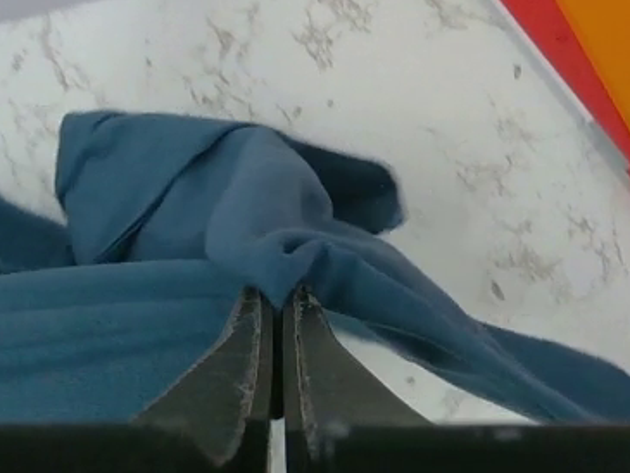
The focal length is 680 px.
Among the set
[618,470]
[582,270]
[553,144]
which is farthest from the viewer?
[553,144]

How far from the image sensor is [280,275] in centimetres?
14.6

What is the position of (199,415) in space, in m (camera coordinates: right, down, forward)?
(-0.014, 0.021, 0.080)

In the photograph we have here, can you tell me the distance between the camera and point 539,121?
1.599ft

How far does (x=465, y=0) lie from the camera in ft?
1.786

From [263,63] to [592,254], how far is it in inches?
11.55

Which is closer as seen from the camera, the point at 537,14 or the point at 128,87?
the point at 537,14

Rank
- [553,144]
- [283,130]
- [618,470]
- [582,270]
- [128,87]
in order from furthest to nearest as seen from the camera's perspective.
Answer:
1. [128,87]
2. [283,130]
3. [553,144]
4. [582,270]
5. [618,470]

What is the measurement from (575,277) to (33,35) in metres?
0.514

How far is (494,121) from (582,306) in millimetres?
147

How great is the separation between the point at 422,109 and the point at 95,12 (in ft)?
1.065

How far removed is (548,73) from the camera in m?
0.503

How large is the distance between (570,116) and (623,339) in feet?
0.535

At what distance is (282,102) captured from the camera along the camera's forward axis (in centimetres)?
53.4

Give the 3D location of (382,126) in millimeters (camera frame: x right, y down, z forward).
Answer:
(50, -83, 509)

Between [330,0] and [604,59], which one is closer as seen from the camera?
[604,59]

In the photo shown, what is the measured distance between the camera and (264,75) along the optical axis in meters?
0.548

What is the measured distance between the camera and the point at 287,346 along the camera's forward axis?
108 mm

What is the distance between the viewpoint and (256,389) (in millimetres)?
90

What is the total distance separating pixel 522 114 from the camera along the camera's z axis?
19.39 inches

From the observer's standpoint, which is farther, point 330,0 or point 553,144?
point 330,0

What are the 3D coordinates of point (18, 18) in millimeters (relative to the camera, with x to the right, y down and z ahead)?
(-286, -210, 627)
